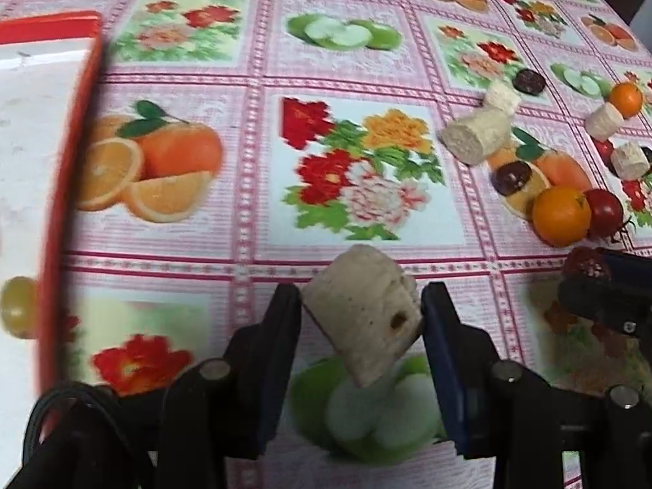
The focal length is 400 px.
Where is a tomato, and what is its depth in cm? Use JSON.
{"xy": [609, 216], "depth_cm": 21.0}
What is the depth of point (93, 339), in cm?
13.0
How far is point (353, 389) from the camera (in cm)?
14.7
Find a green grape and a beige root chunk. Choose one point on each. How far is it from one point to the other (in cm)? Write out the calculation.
Green grape: pixel (23, 299), depth ~ 12.4 cm
Beige root chunk: pixel (361, 299), depth ~ 10.3 cm
Offset across the image ~ 14.7 cm
Depth offset = 12.4 - 10.3 = 2.1 cm
Total distance = sqrt(offset across the image**2 + depth offset**2) = sqrt(14.7**2 + 2.1**2) = 14.8 cm
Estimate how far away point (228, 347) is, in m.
0.088
